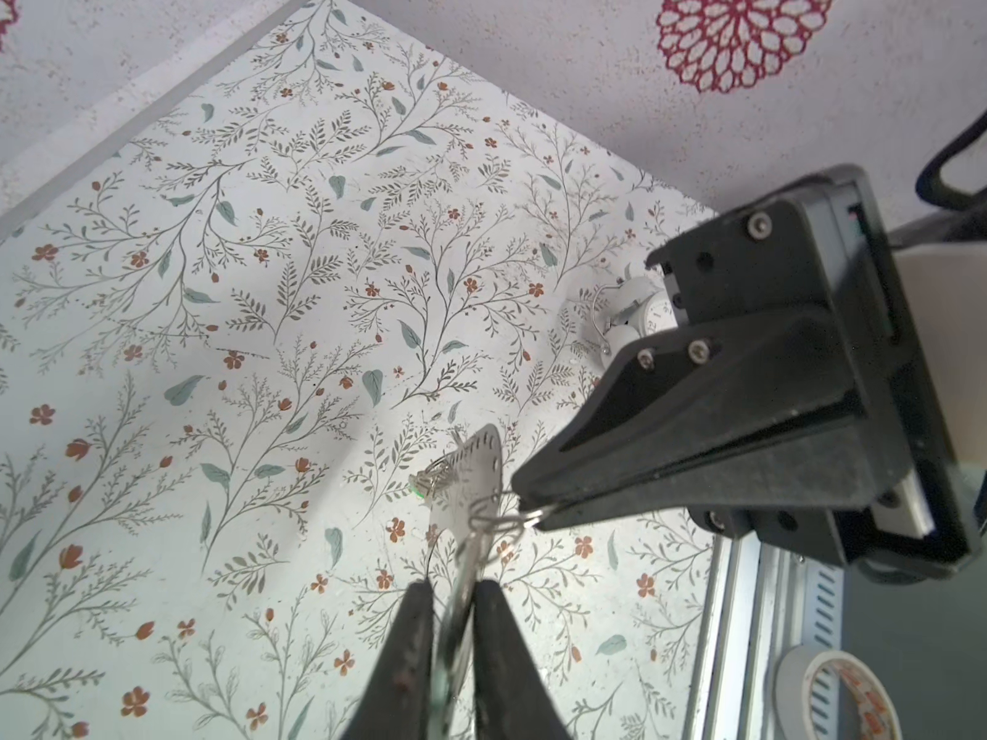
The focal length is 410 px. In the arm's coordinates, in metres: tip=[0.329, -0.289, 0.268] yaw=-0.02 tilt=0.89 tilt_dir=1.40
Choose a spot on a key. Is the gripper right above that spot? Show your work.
Key: at (464, 568)
Going straight down, the gripper lands at: (448, 605)
Gap right in the image ≈ 0.002 m
Gap up in the image ≈ 0.008 m
Image right, in the arm's axes = (cos(yaw), sin(yaw)) = (cos(-0.02), sin(-0.02)) = (1.000, -0.020)
Image up, in the arm's axes = (-sin(yaw), cos(yaw)) = (0.020, 1.000)
Move = gap right × image right + gap up × image up = 0.002 × (1.000, -0.020) + 0.008 × (0.020, 1.000) = (0.002, 0.008) m
Target = tip + move = (0.329, -0.289) + (0.002, 0.008) = (0.331, -0.281) m
Length of the move = √(0.002² + 0.008²) = 0.008 m
Lined up (within 0.02 m)? 0.008 < 0.02, so yes
